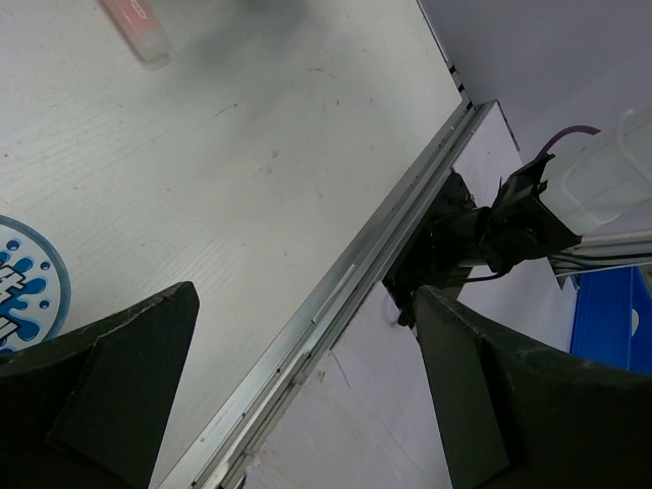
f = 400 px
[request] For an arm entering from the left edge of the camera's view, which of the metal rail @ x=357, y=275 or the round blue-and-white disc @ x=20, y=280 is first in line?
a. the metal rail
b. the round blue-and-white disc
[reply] b
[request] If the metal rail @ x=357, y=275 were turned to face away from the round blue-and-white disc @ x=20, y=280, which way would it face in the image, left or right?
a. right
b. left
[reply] a
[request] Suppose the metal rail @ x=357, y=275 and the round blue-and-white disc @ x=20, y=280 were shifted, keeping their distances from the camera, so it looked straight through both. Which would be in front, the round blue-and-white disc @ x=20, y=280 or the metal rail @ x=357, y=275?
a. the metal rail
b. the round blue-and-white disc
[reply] b
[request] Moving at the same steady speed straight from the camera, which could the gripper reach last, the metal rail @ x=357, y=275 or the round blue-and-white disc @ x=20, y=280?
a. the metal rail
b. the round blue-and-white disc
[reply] a
